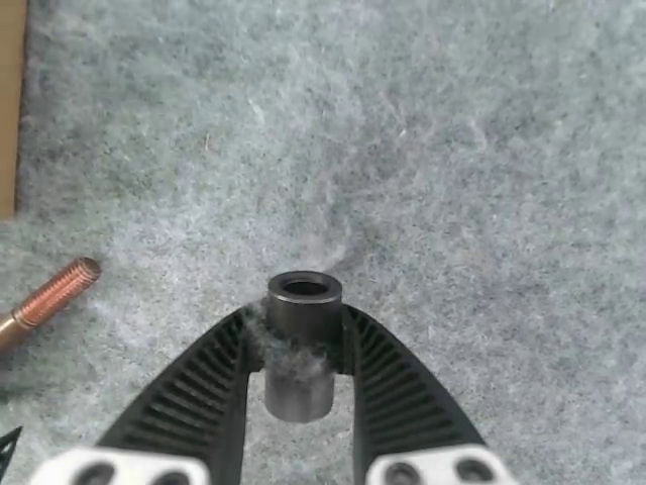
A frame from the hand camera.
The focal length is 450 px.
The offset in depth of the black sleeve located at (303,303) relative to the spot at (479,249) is -0.05 m.
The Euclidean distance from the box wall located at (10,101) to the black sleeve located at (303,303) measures 0.12 m.
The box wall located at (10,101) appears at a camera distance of 0.15 m.
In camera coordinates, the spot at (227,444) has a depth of 0.09 m.
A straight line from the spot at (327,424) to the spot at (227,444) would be 0.09 m long.
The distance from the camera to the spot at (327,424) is 0.17 m.
